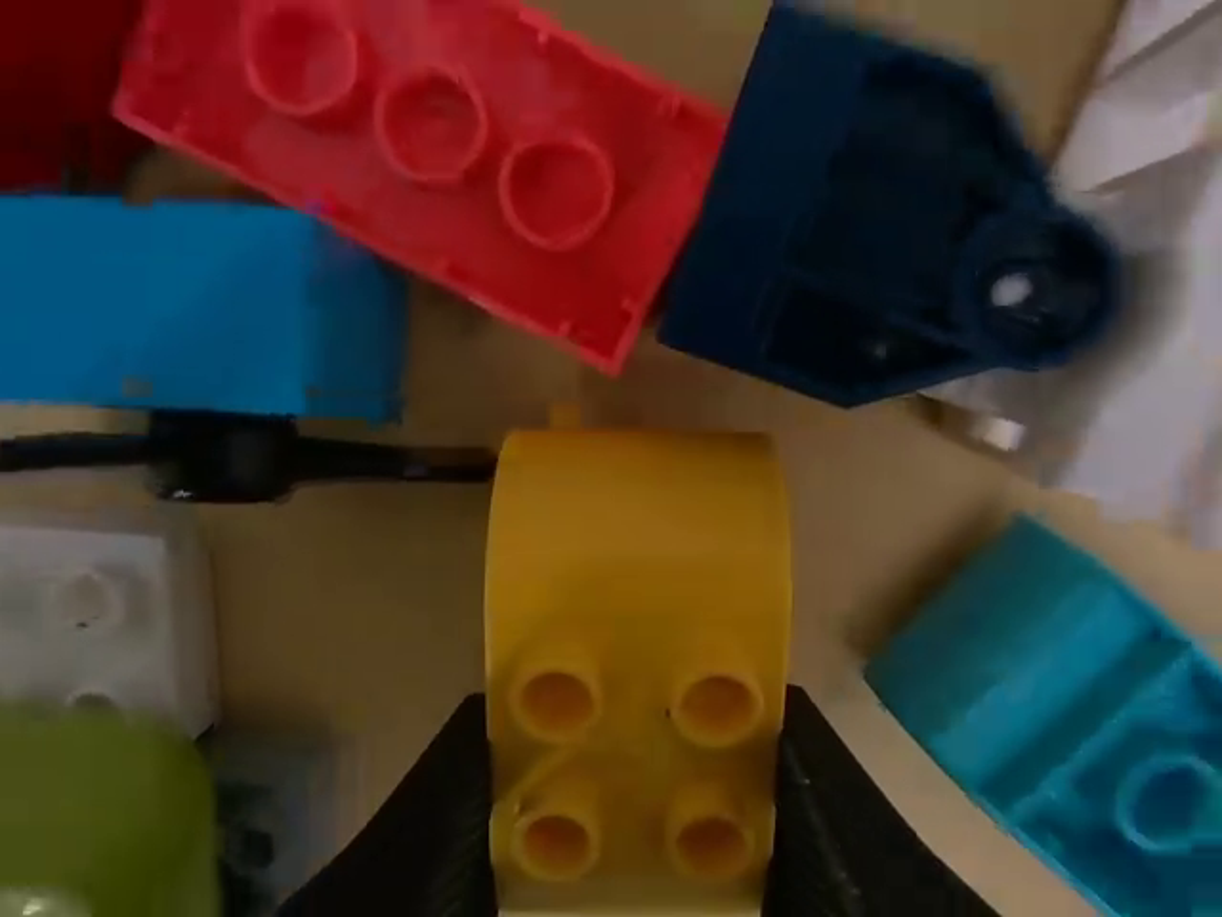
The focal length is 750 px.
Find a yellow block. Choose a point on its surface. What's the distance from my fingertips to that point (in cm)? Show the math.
Where the fingertips would meet: at (631, 736), depth ~ 9.5 cm
Yellow block: at (638, 597), depth ~ 7.5 cm
Forward = object depth - fingertip depth = 7.5 - 9.5 = -2.0 cm
Right of the fingertips ~ 0.1 cm
Down from the fingertips ~ -2.1 cm
Straight-line distance = sqrt(forward**2 + right**2 + down**2) = sqrt((-2.0)**2 + 0.1**2 + (-2.1)**2) = 2.9 cm
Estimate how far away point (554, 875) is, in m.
0.08
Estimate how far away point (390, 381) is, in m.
0.10
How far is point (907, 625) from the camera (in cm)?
10.6
